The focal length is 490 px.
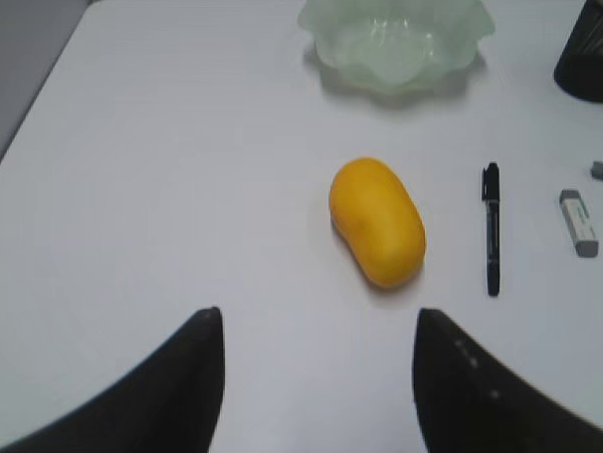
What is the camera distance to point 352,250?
41.2cm

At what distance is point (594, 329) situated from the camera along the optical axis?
0.37 meters

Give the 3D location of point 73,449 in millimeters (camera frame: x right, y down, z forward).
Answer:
(-30, 29, 66)

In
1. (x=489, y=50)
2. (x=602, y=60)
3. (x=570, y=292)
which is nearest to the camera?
(x=570, y=292)

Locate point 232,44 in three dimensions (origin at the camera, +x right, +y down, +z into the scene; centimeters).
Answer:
(-8.5, -22.4, 59.8)

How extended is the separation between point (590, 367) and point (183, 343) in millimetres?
348

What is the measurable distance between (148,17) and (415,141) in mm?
392

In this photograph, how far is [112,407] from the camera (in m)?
0.08

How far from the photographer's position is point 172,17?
635mm

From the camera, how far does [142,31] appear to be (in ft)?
2.02

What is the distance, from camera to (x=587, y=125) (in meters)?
0.50

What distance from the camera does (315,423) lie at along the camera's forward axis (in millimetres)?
330

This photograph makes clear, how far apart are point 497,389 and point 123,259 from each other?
0.37 m

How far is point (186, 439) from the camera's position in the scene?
9.3cm

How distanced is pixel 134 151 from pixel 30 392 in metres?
0.24

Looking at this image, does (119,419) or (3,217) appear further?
(3,217)

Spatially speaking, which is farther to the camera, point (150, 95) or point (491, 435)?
point (150, 95)

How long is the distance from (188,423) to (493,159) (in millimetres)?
446

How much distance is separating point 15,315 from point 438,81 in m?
0.47

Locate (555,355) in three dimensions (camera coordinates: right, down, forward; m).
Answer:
(0.183, 0.093, 0.356)

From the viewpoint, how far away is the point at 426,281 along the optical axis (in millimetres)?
394

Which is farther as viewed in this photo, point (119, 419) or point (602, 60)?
point (602, 60)

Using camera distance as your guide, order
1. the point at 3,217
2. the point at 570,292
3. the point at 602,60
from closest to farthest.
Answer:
the point at 570,292 → the point at 3,217 → the point at 602,60
